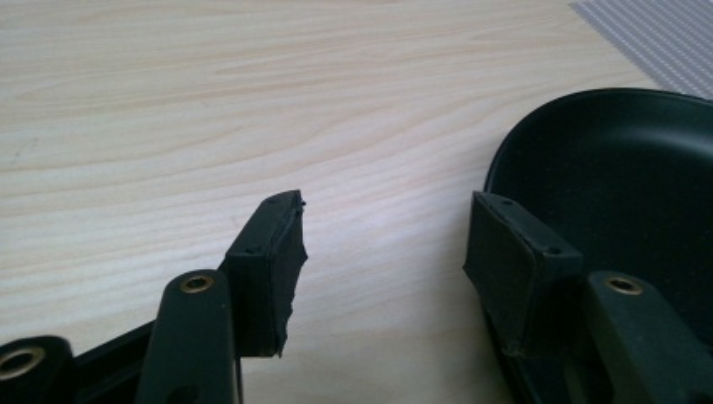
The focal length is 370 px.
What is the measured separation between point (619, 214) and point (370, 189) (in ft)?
0.402

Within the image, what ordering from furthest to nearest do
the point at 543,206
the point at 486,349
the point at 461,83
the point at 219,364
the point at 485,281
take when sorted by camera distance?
the point at 461,83 > the point at 543,206 > the point at 486,349 > the point at 485,281 > the point at 219,364

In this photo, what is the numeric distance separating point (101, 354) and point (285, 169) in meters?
0.129

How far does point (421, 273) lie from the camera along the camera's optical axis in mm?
161

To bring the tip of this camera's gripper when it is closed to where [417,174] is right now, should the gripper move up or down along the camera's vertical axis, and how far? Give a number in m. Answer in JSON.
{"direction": "up", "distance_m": 0.022}

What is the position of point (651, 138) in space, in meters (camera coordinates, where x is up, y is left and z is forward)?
(0.033, -0.156, 0.191)

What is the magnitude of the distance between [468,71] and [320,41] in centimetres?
10.1

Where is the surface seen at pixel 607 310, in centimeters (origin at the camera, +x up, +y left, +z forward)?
(-1.8, -4.2, 6.1)

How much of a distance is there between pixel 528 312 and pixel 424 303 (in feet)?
0.263

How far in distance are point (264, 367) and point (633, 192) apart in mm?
192

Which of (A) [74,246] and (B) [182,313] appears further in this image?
(A) [74,246]

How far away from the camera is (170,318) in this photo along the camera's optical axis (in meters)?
0.060

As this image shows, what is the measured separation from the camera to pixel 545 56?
0.263m

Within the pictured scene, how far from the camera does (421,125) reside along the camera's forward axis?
211mm

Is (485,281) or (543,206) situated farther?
(543,206)

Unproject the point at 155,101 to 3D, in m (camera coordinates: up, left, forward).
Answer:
(0.055, 0.111, 0.199)

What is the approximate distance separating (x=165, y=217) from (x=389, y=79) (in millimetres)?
151

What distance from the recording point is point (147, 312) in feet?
0.459

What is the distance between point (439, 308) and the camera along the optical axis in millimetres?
153

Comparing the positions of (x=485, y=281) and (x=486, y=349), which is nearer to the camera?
(x=485, y=281)

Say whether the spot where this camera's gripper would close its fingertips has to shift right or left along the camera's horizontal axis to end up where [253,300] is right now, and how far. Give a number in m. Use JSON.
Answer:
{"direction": "left", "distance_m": 0.031}

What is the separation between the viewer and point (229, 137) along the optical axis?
0.191 m

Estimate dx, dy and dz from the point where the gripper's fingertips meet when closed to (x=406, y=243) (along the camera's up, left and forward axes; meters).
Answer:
(-0.011, -0.013, 0.055)

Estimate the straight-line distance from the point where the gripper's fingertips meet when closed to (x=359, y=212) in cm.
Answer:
6.1

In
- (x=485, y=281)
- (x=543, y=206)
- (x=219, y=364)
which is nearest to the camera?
(x=219, y=364)

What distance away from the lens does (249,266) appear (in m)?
0.074

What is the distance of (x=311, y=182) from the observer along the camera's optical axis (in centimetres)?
18.1
